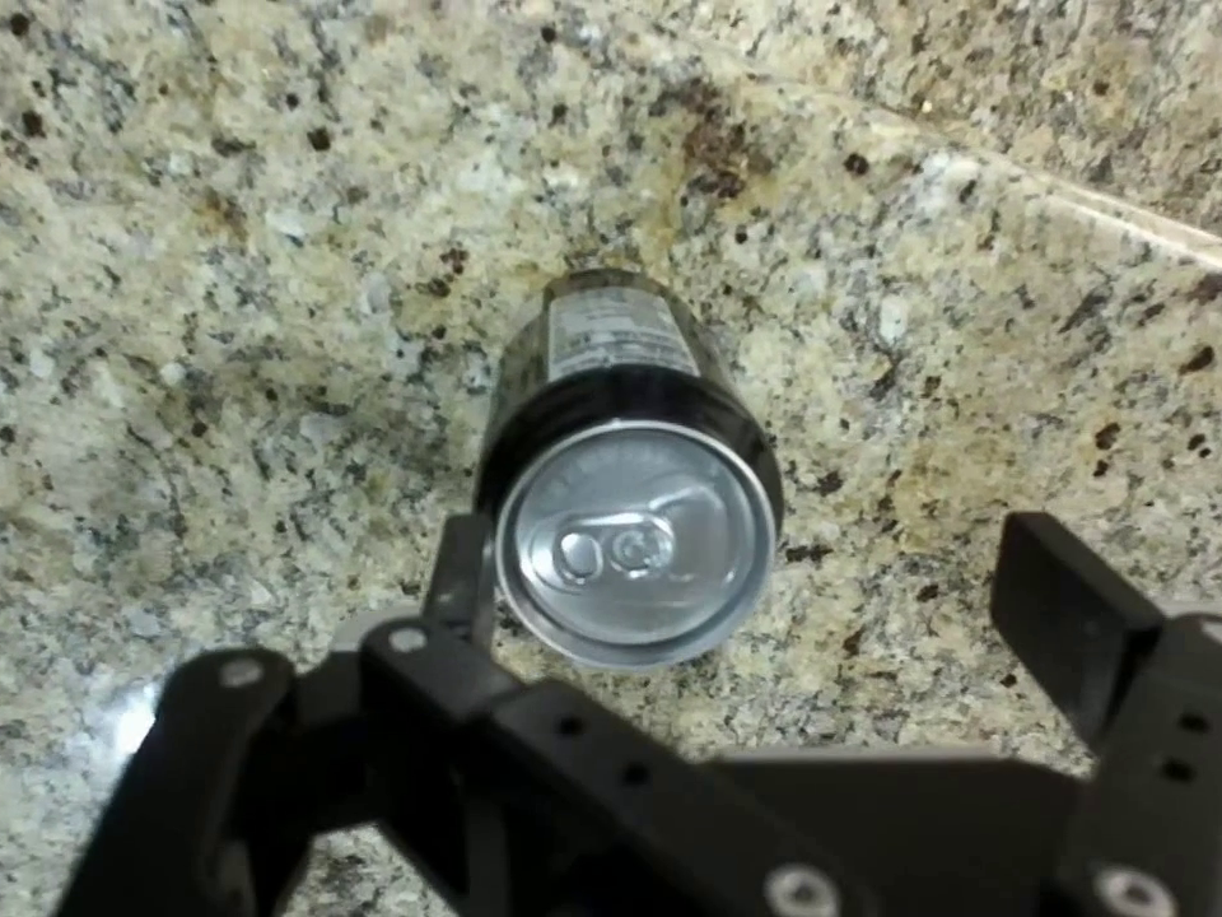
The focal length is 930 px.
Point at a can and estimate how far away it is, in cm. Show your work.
Pixel: (630, 504)
Edge pixels: (483, 442), (783, 502)
Apparent span = sqrt((783 - 483)^2 + (502 - 442)^2) = 306 px
True span: about 6.3 cm
Depth = focal length * true span / apparent span = 930 * 6.3 / 306 = 19.1 cm
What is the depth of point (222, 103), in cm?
26.4
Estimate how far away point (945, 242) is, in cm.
28.6
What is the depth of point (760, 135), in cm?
27.2
